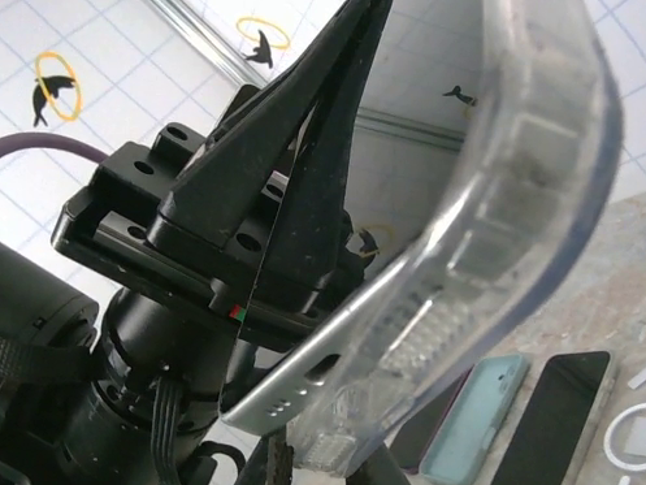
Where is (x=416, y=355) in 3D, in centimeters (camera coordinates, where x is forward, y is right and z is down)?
(6.2, 1.1, 1.4)

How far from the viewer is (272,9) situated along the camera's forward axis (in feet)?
2.47

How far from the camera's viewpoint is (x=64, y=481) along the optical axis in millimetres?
187

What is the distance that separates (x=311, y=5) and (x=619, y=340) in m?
0.56

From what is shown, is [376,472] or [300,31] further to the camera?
[300,31]

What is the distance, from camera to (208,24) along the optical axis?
86.1cm

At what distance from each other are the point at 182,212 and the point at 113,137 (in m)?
0.74

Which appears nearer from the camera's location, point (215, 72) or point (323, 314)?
point (323, 314)

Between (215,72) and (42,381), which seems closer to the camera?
(42,381)

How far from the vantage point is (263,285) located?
13.7 centimetres

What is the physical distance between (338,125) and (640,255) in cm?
48.6

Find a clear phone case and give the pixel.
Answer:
(523, 198)

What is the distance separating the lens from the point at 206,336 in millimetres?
154

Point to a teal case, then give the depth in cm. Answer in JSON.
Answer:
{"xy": [476, 419], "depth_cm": 50.9}

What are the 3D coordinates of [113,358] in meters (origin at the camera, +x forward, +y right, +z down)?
(0.166, -0.070, 0.039)

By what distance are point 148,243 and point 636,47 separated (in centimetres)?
53.4

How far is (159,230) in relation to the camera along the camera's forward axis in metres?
0.14

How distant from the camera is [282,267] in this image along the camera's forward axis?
0.443 feet

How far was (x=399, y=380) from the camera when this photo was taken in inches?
2.60
